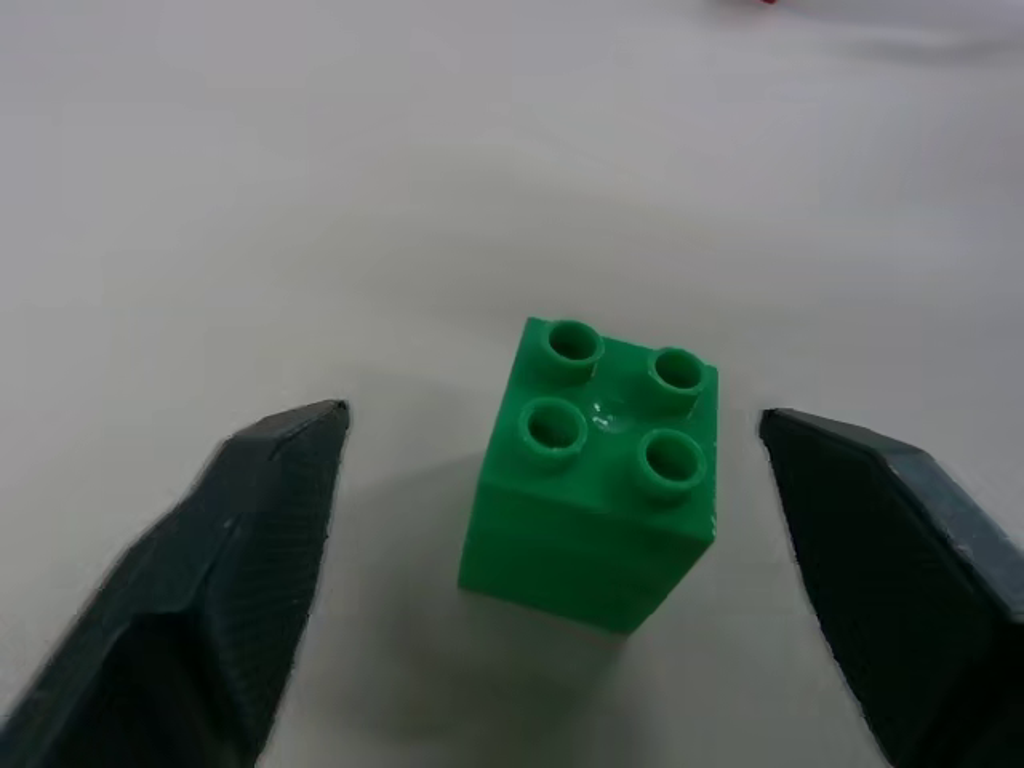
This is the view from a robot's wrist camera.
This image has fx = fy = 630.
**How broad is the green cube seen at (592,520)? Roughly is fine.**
3 centimetres

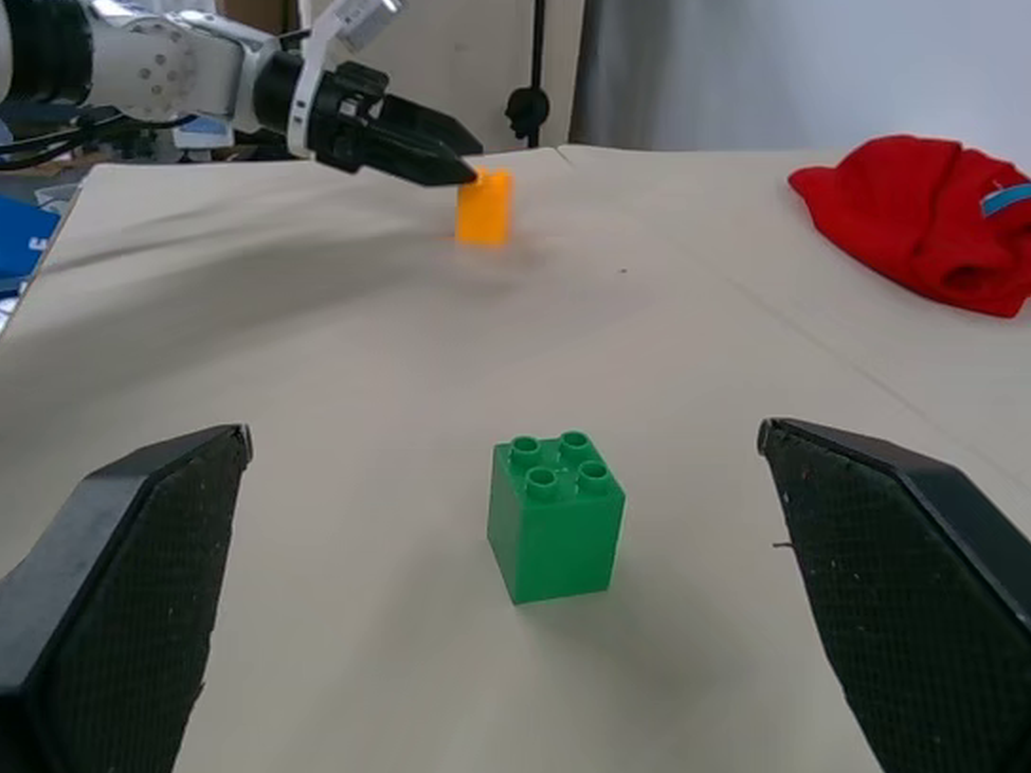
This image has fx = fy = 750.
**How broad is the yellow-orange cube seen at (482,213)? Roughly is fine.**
3 centimetres

